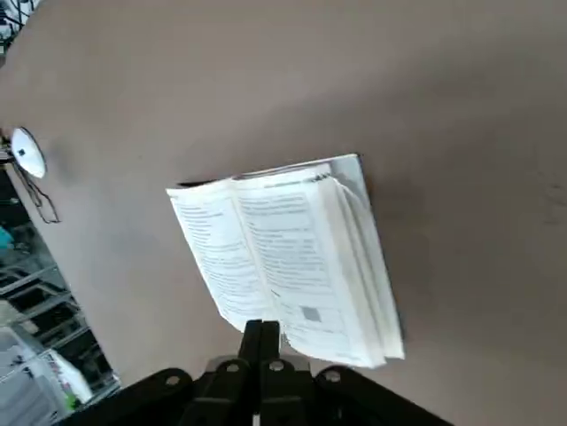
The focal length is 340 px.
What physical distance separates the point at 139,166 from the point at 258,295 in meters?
0.317

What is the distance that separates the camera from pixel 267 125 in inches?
15.09

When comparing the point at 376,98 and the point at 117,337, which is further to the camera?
the point at 117,337

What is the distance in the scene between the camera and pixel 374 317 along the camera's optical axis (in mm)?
364

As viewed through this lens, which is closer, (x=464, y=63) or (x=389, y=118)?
(x=464, y=63)

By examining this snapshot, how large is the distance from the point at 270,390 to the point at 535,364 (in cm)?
31.8

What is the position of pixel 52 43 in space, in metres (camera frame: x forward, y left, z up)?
(0.619, 0.421, 0.311)

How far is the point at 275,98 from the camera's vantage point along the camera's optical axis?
36.1 cm

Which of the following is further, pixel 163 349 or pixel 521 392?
pixel 163 349

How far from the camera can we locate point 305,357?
0.529 m

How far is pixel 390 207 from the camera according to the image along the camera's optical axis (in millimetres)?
329

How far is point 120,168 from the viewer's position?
64.5 cm

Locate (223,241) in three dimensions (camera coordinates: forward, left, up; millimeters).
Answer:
(468, 83, -37)

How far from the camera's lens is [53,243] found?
120.8 cm

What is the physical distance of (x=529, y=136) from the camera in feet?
0.784

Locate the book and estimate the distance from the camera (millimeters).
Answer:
(283, 257), 395 millimeters

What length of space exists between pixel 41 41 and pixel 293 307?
68.2cm

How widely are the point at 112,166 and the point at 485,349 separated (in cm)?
66.7
